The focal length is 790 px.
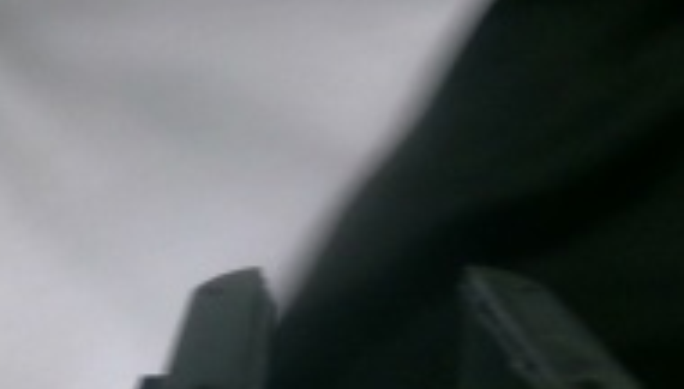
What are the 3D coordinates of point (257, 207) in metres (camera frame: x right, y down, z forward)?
(-0.018, 0.003, 0.165)

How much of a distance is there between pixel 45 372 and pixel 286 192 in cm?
6.1

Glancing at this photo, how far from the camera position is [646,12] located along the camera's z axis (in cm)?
18.0

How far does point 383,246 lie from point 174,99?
6.9cm

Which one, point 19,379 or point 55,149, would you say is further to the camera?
point 55,149

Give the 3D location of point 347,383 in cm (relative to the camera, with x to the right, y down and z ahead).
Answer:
(0.1, 3.1, 12.4)

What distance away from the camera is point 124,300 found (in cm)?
15.3

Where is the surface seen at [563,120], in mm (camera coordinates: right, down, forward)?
(46, -15, 169)

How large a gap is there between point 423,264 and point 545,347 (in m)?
0.06

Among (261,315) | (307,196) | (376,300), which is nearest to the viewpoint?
(261,315)

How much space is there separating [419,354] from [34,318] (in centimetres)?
7.9

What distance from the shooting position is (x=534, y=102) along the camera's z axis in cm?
17.3

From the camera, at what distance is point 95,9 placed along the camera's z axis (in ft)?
0.69

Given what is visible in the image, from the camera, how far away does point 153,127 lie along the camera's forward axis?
182 millimetres

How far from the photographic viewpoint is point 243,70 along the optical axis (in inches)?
7.51

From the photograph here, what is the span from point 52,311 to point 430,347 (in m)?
0.08

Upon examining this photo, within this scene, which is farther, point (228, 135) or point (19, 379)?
point (228, 135)

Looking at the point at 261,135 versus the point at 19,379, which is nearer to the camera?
the point at 19,379

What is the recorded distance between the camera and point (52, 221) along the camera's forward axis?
0.17 metres

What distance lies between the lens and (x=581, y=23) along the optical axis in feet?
0.60

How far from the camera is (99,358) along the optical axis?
0.478 ft

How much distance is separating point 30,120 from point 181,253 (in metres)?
0.06

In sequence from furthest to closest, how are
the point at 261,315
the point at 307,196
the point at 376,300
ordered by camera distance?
the point at 307,196, the point at 376,300, the point at 261,315
